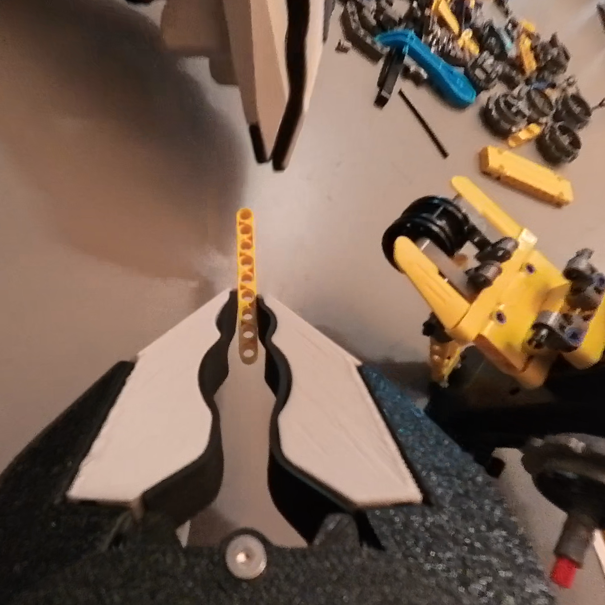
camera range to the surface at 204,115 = 0.219 m
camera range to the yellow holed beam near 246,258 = 0.156 m
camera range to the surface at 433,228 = 0.155 m
